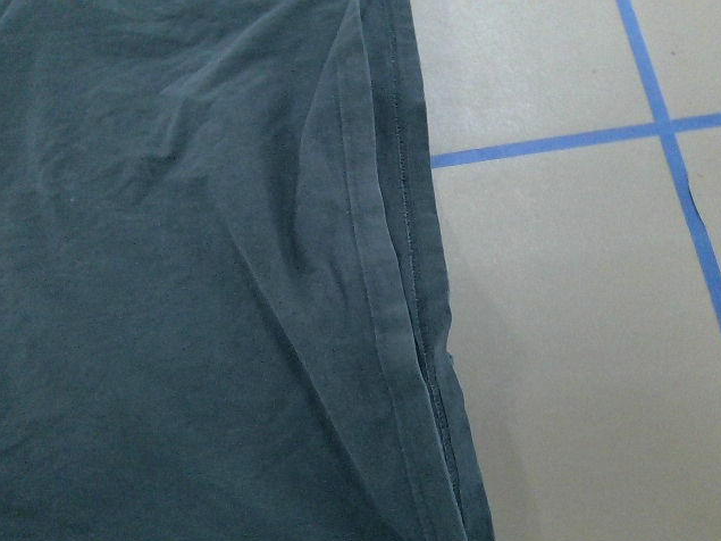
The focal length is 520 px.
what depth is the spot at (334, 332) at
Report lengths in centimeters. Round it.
32
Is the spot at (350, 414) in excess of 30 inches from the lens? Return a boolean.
False
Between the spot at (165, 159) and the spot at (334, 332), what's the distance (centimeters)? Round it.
19
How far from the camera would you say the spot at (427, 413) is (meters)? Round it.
0.29
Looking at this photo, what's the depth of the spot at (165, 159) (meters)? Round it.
0.38
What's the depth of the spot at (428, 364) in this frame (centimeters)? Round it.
29
